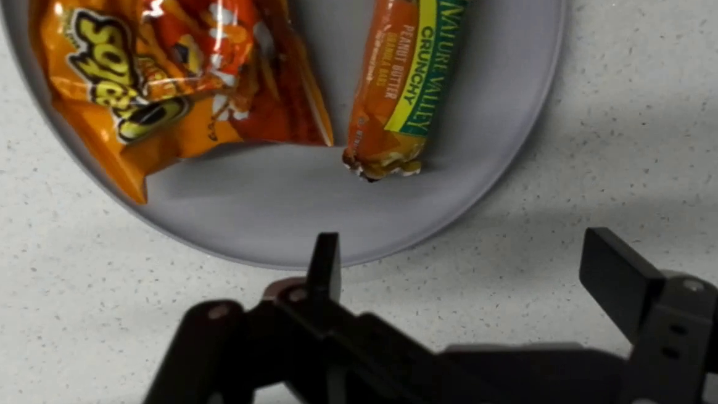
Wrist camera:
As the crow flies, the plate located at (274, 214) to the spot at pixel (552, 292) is 18.9 centimetres.
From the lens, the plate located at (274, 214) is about 27.2 centimetres away.
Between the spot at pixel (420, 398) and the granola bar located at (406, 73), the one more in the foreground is the spot at pixel (420, 398).
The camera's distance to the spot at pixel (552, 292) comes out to 29.7 centimetres.
